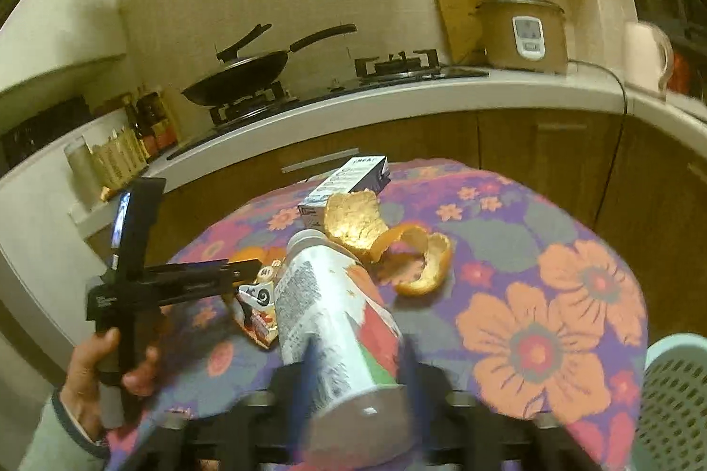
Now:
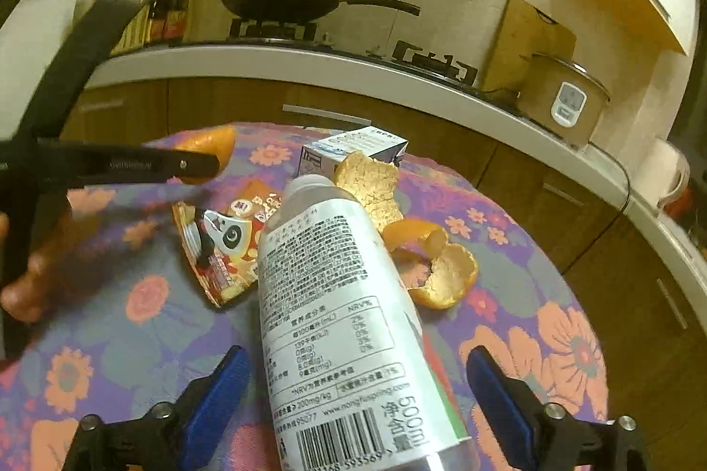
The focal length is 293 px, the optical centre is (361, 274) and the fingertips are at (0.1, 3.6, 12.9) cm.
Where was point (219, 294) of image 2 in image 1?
[265, 339]
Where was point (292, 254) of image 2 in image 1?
[286, 297]
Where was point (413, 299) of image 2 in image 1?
[398, 294]
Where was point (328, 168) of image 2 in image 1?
[322, 214]
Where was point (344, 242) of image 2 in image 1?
[309, 279]
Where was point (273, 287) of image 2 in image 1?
[280, 322]
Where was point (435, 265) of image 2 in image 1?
[427, 257]
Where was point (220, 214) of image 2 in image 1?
[251, 285]
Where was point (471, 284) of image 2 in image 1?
[446, 263]
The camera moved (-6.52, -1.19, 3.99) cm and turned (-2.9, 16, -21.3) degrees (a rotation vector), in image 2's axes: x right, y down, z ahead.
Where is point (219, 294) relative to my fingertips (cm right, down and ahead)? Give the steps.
Match in image 1: (265, 339)
Lens distortion: small
Without the rotation = (265, 339) rotated by (2.9, -16, 21.3) degrees = (147, 271)
Shift in x = 147 − 219 = -72 px
Pixels from centre = 147 − 361 = -214 px
Depth = (focal length × move right − pixels from centre × move ahead) ÷ shift = (293 × (-6.52) − (-214) × 3.99) ÷ (-72) = (-1910.36 − (-853.86)) ÷ (-72) = -1056.5 ÷ (-72) = 14.7 cm
Right of the camera ≈ -7.7 cm
Down from the camera ≈ 1.1 cm
From the fingertips = (right, down, depth) − fingertips = (-7.7, 1.1, 14.7) − (0.1, 3.6, 12.9) = (-7.8, -2.5, 1.8) cm
Between the fingers? no
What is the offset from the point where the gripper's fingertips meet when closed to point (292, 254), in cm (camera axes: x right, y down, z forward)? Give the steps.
Match in image 1: (286, 297)
Lens distortion: small
Without the rotation = (286, 297) rotated by (2.9, -16, 21.3) degrees = (190, 236)
Shift in x = 190 − 292 = -102 px
Pixels from centre = 190 − 361 = -171 px
Depth = (focal length × move right − pixels from centre × move ahead) ÷ shift = (293 × (-6.52) − (-171) × 3.99) ÷ (-102) = (-1910.36 − (-682.29)) ÷ (-102) = -1228.07 ÷ (-102) = 12.0 cm
Right of the camera = (x − centre x) × depth ÷ focal length = (292 − 361) × 12.0 ÷ 293 = -2.8 cm
Down from the camera = (y − centre y) × depth ÷ focal length = (254 − 274) × 12.0 ÷ 293 = -0.8 cm
From the fingertips = (right, down, depth) − fingertips = (-2.8, -0.8, 12.0) − (0.1, 3.6, 12.9) = (-2.9, -4.4, -0.9) cm
Between the fingers? no
